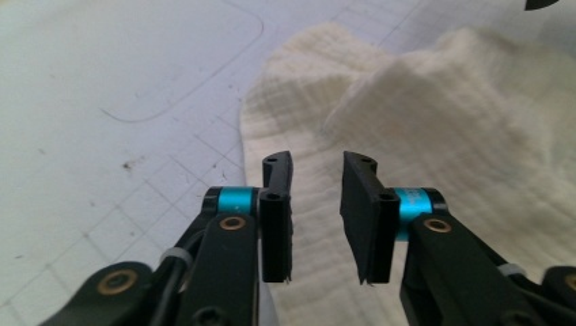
(1) Depth of point (48, 50) from the viewer? Measure in millimeters. A rough figure will do.
Solution: 233mm
(2) Need to know if the cloth @ (442, 135) is further from the camera than point (139, 82). Yes or no?
Solution: no
(3) From the camera, how far is point (23, 169)? Measure in millimeters. A rough figure will do.
Solution: 174mm
(4) Depth-wise, which is further back, point (541, 52) or point (368, 133)?
Solution: point (541, 52)
(5) If I'm looking through this camera, how far away is point (252, 171)? Measure in millimeters. A rough figure will do.
Solution: 169mm
(6) distance from camera to point (376, 216)? Measure in millimeters. A rough figure will do.
Solution: 73mm
